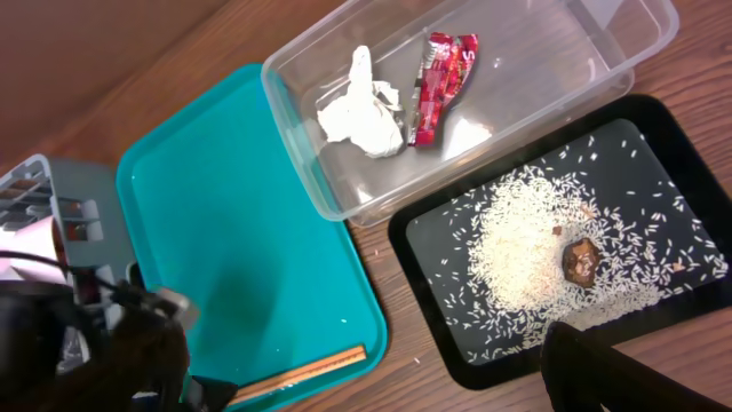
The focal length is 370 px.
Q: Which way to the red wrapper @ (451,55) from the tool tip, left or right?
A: It's right for the red wrapper @ (451,55).
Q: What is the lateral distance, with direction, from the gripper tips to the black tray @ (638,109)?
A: 25.3 cm to the right or so.
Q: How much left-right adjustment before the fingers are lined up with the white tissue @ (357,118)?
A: 0.9 cm to the left, more or less.
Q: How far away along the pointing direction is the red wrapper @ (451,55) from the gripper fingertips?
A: Approximately 34.8 cm.
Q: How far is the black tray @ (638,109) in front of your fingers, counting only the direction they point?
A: 27.6 cm more.
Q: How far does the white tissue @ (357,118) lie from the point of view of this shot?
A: Its depth is about 40.2 cm.
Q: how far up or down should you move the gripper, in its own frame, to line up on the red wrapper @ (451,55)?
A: I'd say 5.2 cm up.
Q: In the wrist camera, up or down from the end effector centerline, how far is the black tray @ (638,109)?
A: Nudge it 1.0 cm up.
